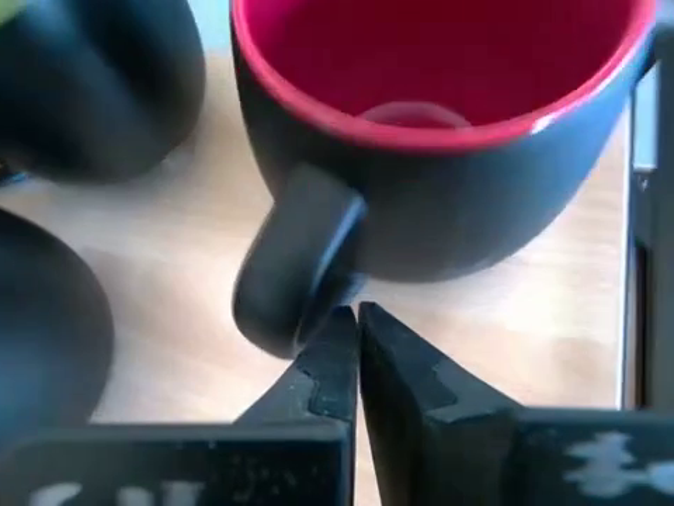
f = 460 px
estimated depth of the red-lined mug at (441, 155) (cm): 9.3
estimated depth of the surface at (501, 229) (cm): 11.7
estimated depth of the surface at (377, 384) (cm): 8.6
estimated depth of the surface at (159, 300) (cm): 20.4
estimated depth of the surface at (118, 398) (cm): 19.1
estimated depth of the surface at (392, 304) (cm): 18.9
